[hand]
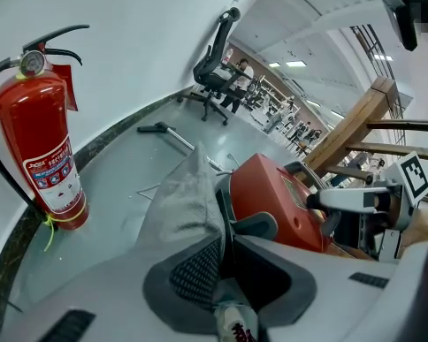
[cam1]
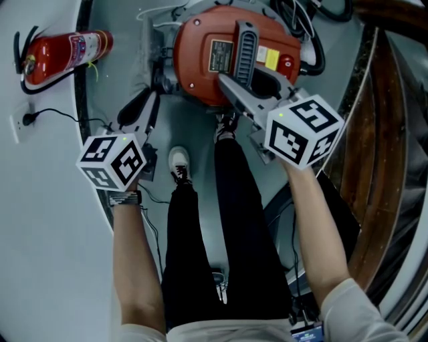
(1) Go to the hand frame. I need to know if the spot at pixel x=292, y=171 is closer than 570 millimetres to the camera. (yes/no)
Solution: yes
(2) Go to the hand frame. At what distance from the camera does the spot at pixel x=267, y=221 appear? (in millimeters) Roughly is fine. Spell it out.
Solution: one hundred five millimetres
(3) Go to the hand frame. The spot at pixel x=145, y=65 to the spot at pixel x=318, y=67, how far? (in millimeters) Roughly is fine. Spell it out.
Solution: four thousand eight hundred seventy-four millimetres
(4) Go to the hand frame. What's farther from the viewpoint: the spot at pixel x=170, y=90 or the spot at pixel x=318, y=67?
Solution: the spot at pixel x=318, y=67
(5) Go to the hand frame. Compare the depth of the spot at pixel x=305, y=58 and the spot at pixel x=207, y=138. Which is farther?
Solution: the spot at pixel x=305, y=58
